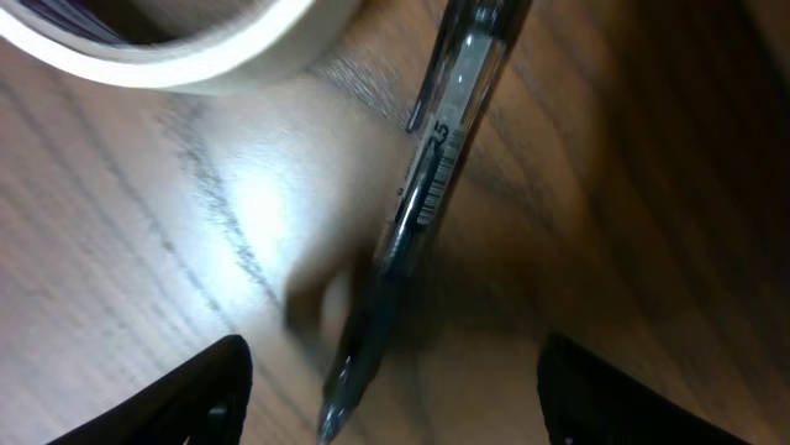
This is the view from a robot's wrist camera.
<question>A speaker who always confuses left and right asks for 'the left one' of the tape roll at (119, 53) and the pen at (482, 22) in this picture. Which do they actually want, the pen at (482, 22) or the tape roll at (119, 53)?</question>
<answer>The pen</answer>
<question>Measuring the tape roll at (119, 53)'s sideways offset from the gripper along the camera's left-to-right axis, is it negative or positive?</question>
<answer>Negative</answer>
